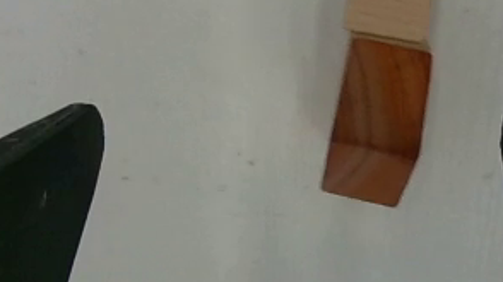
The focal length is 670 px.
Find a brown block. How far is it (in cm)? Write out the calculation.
Location: (385, 77)
Edge pixels: (364, 200), (394, 46)
Span in the image = √((394 − 364)² + (200 − 46)²) = 157 px
Actual span ≈ 6.1 cm
Distance from the camera = focal length × actual span ÷ span in the image = 670 × 6.1 ÷ 157 = 26.0 cm
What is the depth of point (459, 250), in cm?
29.8
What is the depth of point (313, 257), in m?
0.302
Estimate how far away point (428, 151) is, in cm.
29.3
